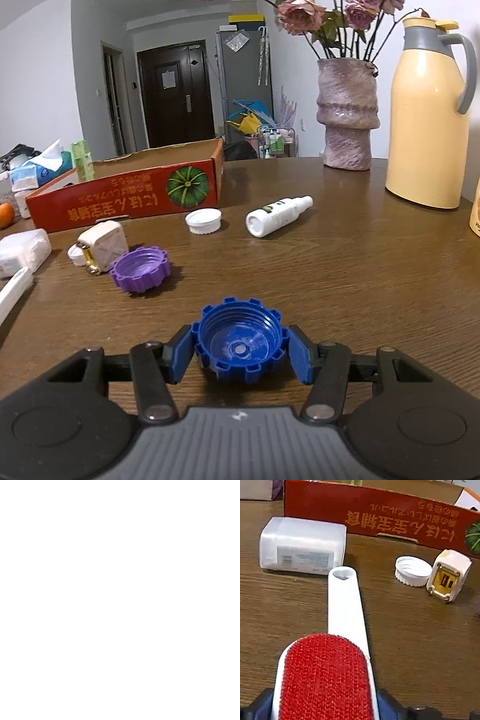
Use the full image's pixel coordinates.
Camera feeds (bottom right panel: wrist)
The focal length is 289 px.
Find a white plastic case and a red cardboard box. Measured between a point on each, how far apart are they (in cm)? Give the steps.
White plastic case: at (303, 548), depth ≈ 25.5 cm
Red cardboard box: at (393, 513), depth ≈ 35.2 cm
Offset across the image ≈ 13.3 cm
Depth offset = 35.2 - 25.5 = 9.7 cm
Distance = sqrt(offset across the image^2 + depth offset^2) = sqrt(13.3^2 + 9.7^2) = 16.5 cm
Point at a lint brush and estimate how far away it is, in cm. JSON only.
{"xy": [328, 706], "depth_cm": 11.8}
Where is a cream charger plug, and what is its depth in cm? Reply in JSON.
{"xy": [449, 575], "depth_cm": 25.9}
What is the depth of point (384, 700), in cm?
12.2
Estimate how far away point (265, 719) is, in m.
0.111
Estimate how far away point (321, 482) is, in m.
0.336
